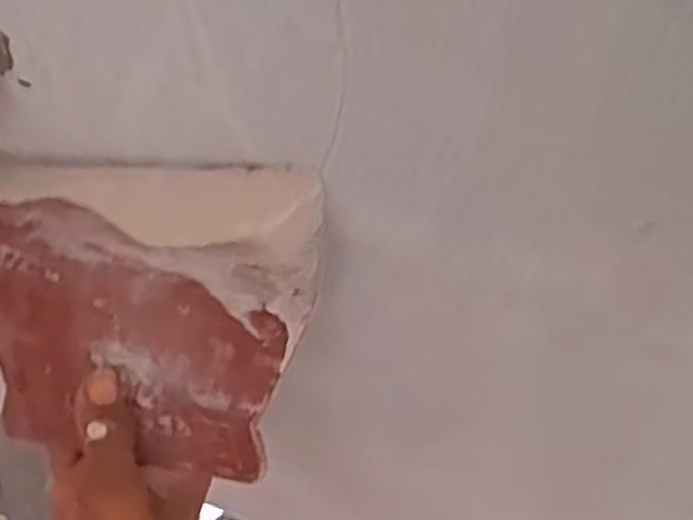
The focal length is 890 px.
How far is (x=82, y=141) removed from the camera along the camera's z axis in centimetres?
43.3

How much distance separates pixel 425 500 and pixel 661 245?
26.5 centimetres

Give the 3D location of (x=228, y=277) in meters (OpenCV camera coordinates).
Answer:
(-0.053, 0.008, 0.395)

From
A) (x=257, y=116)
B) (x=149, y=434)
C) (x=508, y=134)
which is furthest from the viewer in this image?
(x=149, y=434)

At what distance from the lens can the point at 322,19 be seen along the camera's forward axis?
1.063 ft

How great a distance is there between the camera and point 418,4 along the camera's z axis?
300 mm

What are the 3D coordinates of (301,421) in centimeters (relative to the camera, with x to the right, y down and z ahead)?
(-2.6, 9.3, 51.1)

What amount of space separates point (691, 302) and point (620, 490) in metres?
0.137

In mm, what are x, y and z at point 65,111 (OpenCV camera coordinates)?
(-134, -71, 425)

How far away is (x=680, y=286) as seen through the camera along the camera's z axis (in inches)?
12.74

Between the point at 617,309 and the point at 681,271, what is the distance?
3.4cm

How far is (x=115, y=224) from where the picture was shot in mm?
423

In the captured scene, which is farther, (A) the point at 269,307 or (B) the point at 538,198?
(A) the point at 269,307

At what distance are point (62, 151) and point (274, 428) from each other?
199mm

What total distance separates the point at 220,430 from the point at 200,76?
0.158 metres

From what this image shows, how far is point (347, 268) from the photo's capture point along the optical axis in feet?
1.321

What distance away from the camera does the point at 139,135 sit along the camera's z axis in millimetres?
414

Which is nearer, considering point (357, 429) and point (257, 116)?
point (257, 116)

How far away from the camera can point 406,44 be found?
0.313 meters

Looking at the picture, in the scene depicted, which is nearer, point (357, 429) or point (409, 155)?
point (409, 155)

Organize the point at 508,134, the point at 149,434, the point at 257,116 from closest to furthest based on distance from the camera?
the point at 508,134
the point at 257,116
the point at 149,434

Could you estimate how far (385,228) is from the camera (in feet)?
1.232
